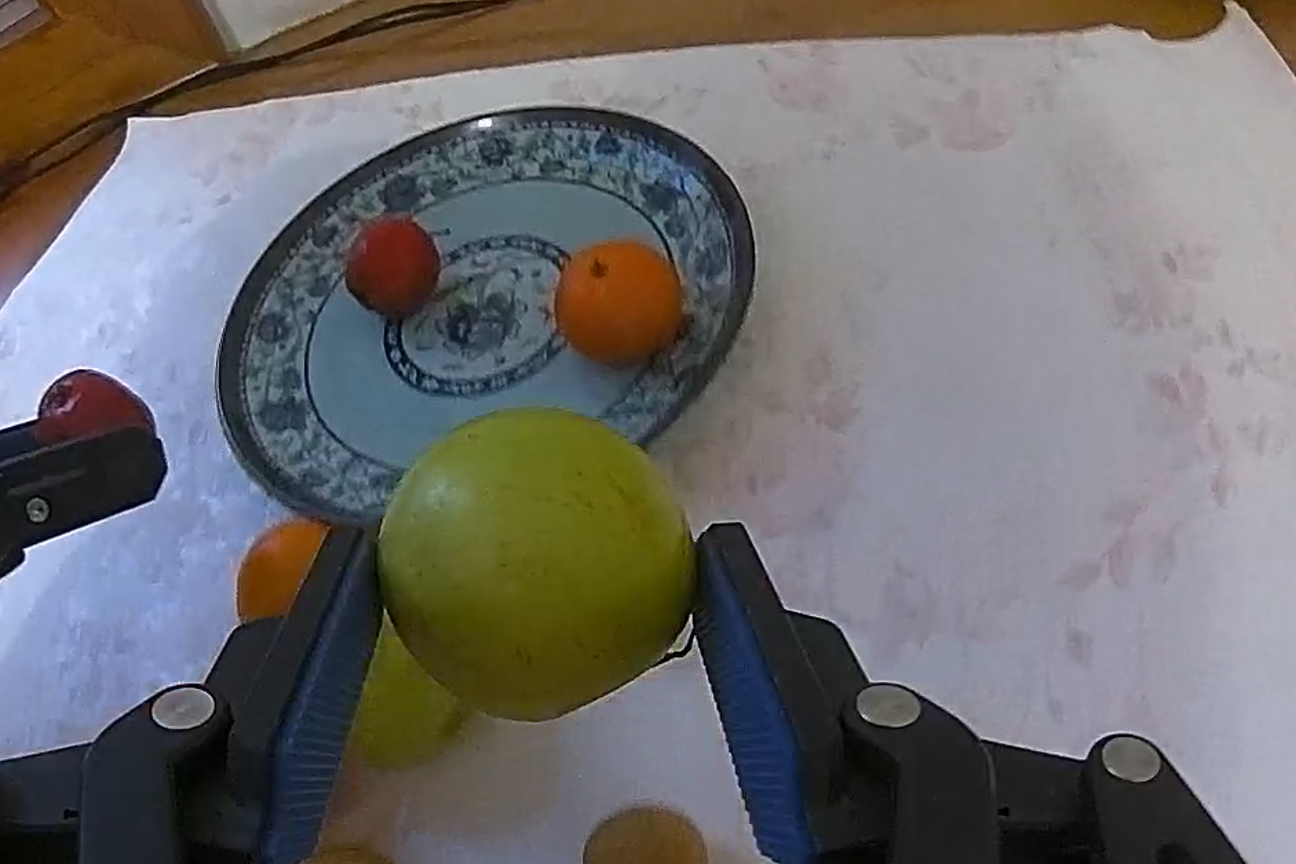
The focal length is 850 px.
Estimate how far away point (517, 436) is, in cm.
11.6
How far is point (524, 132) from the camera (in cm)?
31.5
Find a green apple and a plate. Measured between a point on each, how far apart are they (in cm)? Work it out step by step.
Green apple: pixel (535, 560), depth ≈ 10.3 cm
Plate: pixel (291, 408), depth ≈ 26.3 cm
Offset across the image ≈ 7.9 cm
Depth offset = 26.3 - 10.3 = 16.0 cm
Distance = √(offset across the image² + depth offset²) = √(7.9² + 16.0²) = 17.8 cm
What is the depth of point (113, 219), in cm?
39.9
